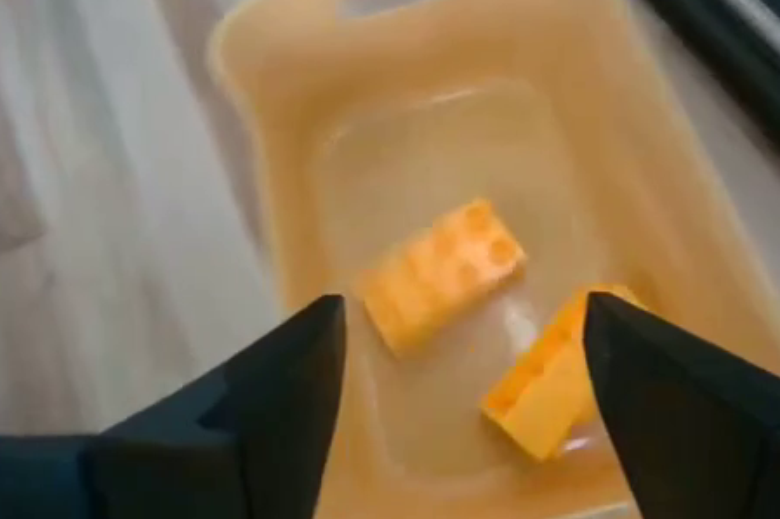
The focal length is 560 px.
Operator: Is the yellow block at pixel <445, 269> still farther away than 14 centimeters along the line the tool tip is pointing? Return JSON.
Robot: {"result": false}
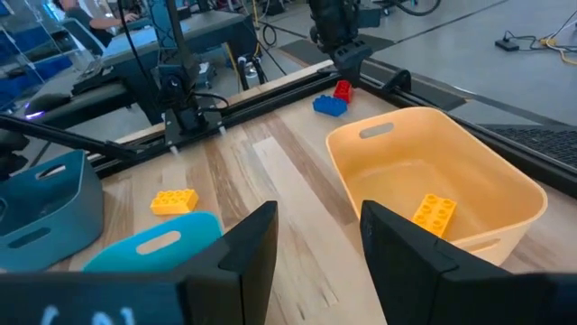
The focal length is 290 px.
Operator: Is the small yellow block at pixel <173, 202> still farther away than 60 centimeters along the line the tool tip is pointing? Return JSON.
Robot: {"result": false}
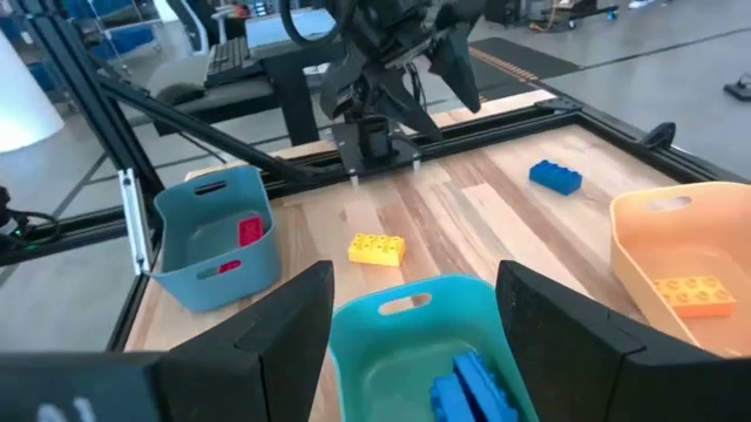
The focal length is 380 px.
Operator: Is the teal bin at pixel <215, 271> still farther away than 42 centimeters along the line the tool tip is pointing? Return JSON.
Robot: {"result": false}
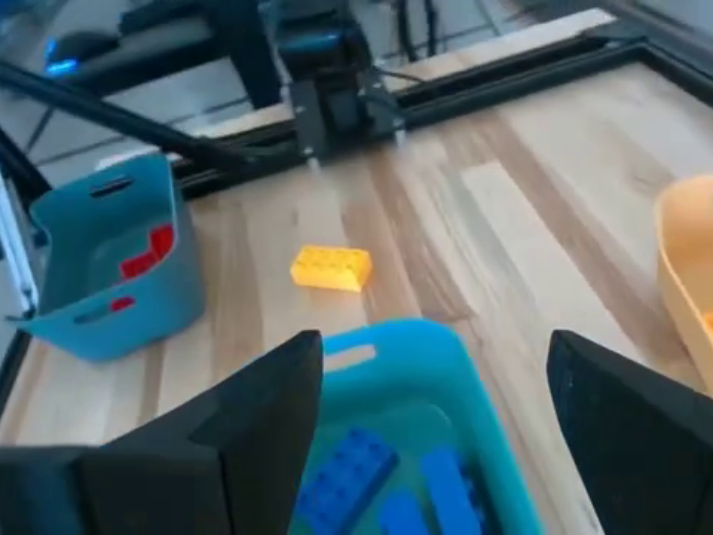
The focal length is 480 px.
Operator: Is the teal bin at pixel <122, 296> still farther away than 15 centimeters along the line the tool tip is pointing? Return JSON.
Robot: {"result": true}
